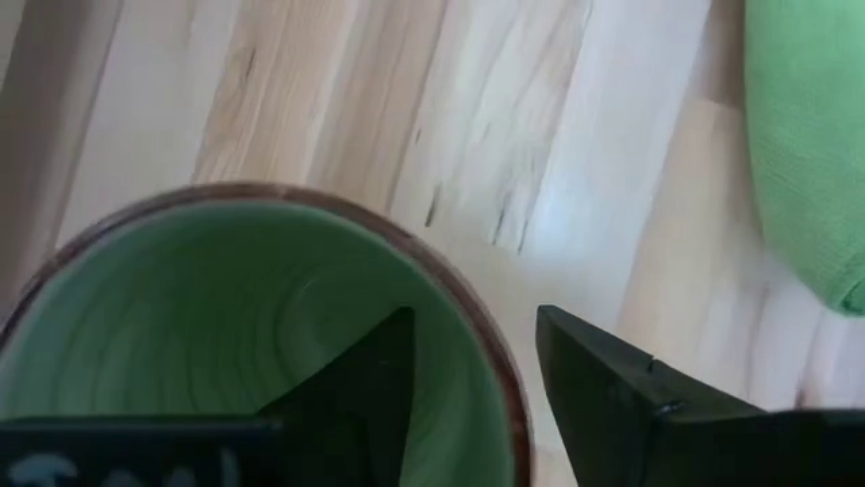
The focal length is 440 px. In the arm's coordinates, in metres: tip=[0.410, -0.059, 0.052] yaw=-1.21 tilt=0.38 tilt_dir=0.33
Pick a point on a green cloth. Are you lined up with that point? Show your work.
Green cloth: at (803, 33)
Where the gripper would land: (458, 295)
Error right in the picture ≈ 0.117 m
Error up in the picture ≈ 0.092 m
Picture right, in the arm's axes = (cos(yaw), sin(yaw)) = (cos(-1.21), sin(-1.21)) = (0.353, -0.936)
Picture up, in the arm's axes = (-sin(yaw), cos(yaw)) = (0.936, 0.353)
Move = error right × picture right + error up × picture up = 0.117 × (0.353, -0.936) + 0.092 × (0.936, 0.353) = (0.127, -0.077) m
New position = tip + move = (0.410, -0.059) + (0.127, -0.077) = (0.537, -0.136) m
Length of the move = √(0.127² + (-0.077)²) = 0.149 m
Lined up (within 0.02 m)? 0.149 ≥ 0.02, so no
